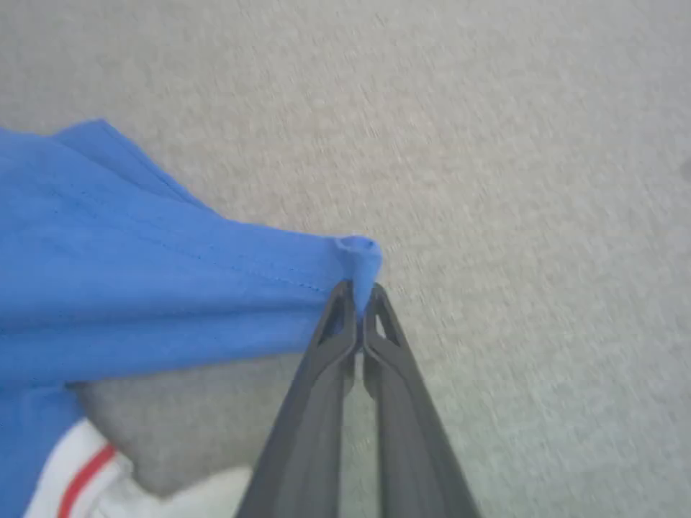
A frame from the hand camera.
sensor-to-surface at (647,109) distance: 0.154 m
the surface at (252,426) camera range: 0.112 m
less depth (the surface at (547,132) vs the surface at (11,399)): the surface at (11,399)
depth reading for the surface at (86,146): 0.138 m
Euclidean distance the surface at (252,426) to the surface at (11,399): 0.078 m
